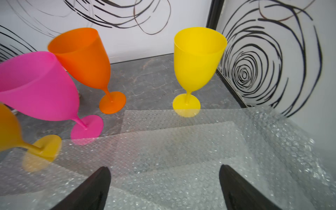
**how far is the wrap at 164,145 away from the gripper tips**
166 millimeters

